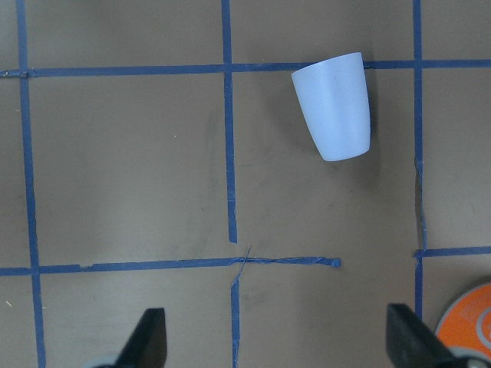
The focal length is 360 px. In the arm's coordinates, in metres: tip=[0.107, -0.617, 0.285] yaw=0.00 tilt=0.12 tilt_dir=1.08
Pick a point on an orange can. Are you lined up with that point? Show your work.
Orange can: pixel (469, 325)
Spot straight below the gripper: (246, 231)
Offset right in the picture: about 0.258 m
Offset up in the picture: about -0.113 m
Picture right, in the arm's axes = (cos(yaw), sin(yaw)) = (cos(0.00), sin(0.00)) = (1.000, 0.000)
Picture up, in the arm's axes = (-sin(yaw), cos(yaw)) = (0.000, 1.000)
Move = offset right * picture right + offset up * picture up = 0.258 * (1.000, 0.000) + (-0.113) * (0.000, 1.000) = (0.258, -0.113) m
Target = tip + move = (0.107, -0.617) + (0.258, -0.113) = (0.365, -0.730) m
Length of the move = sqrt(0.258^2 + (-0.113)^2) = 0.282 m
Lined up (within 0.02 m)? 0.282 >= 0.02, so no
